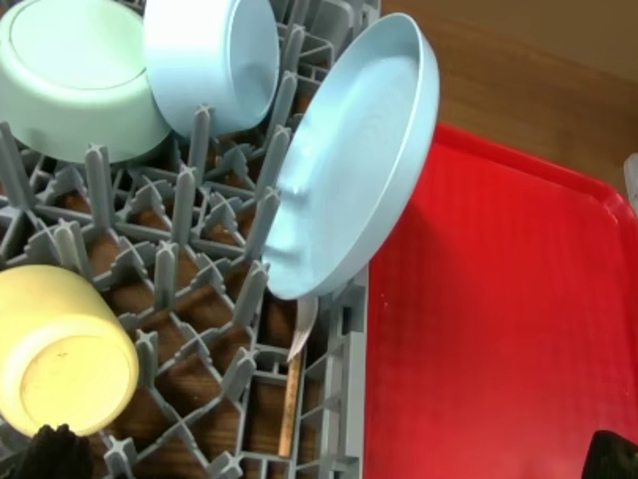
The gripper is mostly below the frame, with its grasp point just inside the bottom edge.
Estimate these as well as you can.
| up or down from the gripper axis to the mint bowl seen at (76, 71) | Up |
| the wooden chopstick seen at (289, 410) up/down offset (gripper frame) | Down: 0.153 m |
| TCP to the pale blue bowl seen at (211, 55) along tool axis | 0.273 m |
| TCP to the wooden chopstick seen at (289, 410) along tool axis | 0.191 m |
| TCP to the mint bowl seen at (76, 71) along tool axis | 0.256 m |
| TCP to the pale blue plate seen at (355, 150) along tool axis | 0.282 m |
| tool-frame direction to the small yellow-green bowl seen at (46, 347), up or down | Down |
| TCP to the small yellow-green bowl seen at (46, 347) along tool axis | 0.105 m |
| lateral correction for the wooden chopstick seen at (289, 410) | Left |
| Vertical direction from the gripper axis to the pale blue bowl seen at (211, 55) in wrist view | Up |
